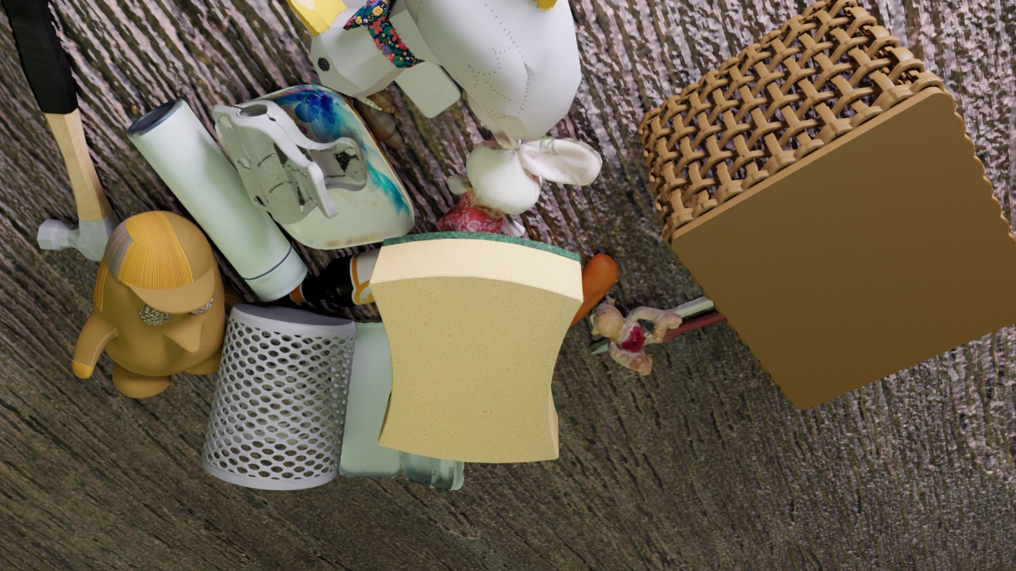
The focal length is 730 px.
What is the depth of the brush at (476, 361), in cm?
74.9
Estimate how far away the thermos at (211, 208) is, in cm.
78.3
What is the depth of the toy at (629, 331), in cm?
86.3
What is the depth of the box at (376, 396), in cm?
90.4
